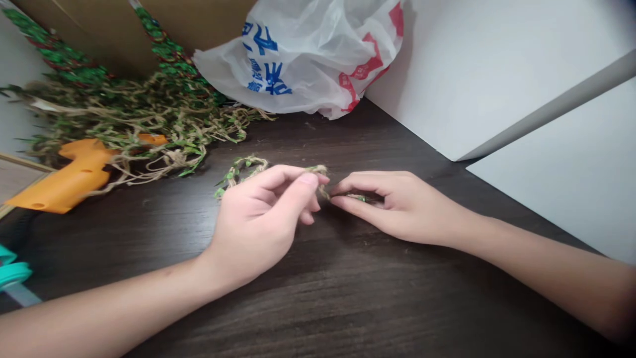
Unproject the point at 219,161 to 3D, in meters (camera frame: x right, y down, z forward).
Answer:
(-0.151, -0.039, 0.256)

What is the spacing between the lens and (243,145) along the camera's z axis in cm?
28.1

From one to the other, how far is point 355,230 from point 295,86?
12.25 inches

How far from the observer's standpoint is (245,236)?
0.342 feet

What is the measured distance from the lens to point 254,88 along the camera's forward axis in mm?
253

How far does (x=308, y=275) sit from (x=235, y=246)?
96 millimetres

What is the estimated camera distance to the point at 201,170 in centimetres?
24.5

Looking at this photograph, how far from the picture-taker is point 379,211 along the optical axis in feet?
0.476

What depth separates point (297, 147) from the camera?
0.911 ft

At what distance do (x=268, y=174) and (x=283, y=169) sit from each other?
0.014 meters

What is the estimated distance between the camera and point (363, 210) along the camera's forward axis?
15.4 centimetres

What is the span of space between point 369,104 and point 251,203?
0.410 m

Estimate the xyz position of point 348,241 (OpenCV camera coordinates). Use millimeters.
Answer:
(41, 90, 177)

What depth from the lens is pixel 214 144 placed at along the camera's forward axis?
11.15 inches

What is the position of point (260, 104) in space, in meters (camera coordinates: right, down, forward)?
(-0.100, -0.193, 0.307)

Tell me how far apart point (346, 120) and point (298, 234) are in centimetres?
30.3

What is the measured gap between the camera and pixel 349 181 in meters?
0.162

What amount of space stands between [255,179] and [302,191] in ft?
0.128
